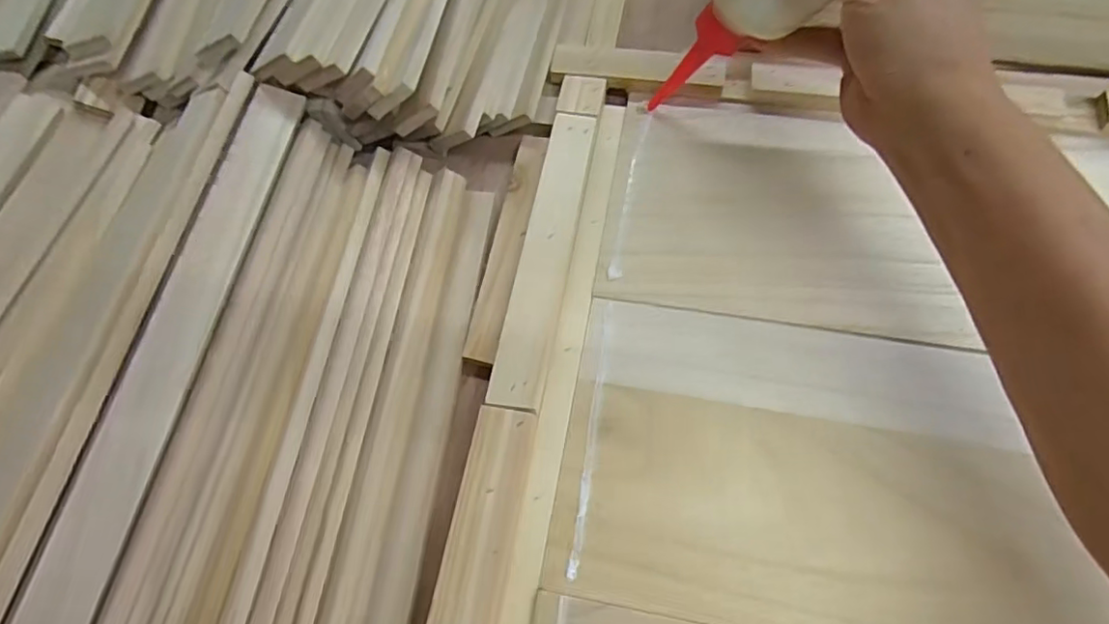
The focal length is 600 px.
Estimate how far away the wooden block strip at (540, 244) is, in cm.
33.8
